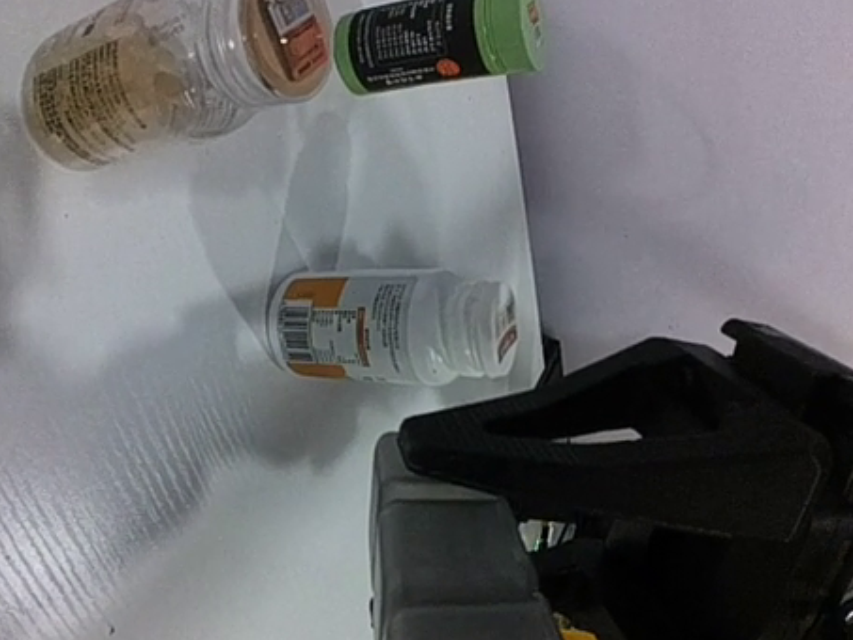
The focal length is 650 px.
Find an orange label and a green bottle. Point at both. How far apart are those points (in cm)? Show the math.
Orange label: at (392, 326), depth ≈ 26.0 cm
Green bottle: at (437, 40), depth ≈ 29.5 cm
Gap in the image plane ≈ 14.6 cm
Depth gap = 29.5 - 26.0 = 3.5 cm
Distance = sqrt(gap in the image plane^2 + depth gap^2) = sqrt(14.6^2 + 3.5^2) = 15.0 cm
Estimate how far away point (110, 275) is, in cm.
20.4
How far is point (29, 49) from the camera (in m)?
0.161
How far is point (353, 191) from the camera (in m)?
0.347
